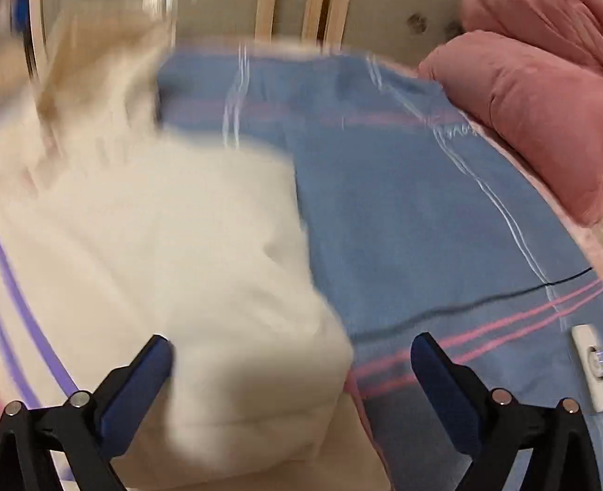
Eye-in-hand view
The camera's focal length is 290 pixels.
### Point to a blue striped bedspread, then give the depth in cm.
(415, 212), 26.6 centimetres

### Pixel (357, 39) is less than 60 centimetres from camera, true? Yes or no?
No.

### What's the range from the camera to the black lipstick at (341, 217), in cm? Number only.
Black lipstick not visible.

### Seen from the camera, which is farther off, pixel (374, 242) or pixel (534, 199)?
pixel (534, 199)

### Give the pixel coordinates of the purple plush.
No purple plush in this image.

